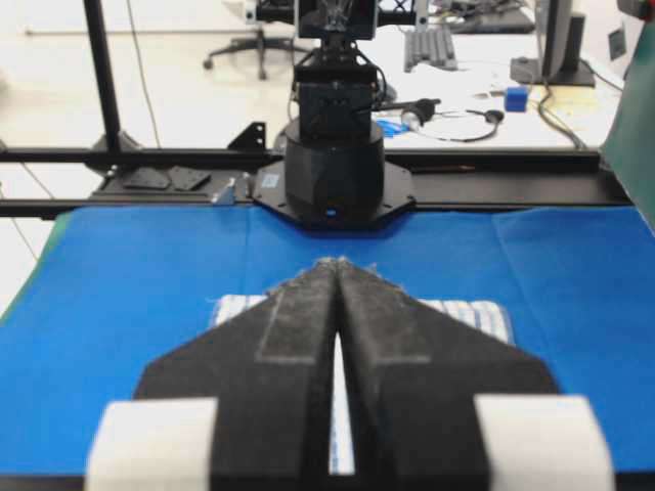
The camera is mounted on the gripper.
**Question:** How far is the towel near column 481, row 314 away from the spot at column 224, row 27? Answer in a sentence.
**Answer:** I get 142.5 inches.

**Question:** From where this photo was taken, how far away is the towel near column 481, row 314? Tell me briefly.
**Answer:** Around 24.8 inches.

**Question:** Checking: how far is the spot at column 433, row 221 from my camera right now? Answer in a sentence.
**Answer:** The camera is 31.5 inches from the spot at column 433, row 221.

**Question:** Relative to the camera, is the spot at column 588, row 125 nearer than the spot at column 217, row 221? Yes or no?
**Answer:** No.

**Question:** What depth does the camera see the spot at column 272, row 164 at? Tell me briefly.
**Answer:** Roughly 35.8 inches.

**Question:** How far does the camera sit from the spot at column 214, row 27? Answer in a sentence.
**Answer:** It's roughly 153.0 inches from the lens.

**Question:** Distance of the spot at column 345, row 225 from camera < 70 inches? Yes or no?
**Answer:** Yes.

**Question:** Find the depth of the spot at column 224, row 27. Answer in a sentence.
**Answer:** The spot at column 224, row 27 sits about 153.2 inches away.

